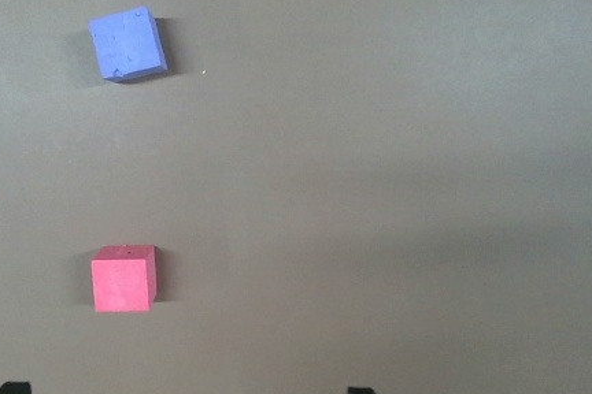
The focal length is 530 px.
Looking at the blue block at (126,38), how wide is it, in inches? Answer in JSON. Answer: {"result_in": 2.6}
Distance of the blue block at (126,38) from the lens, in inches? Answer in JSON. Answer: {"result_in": 20.8}
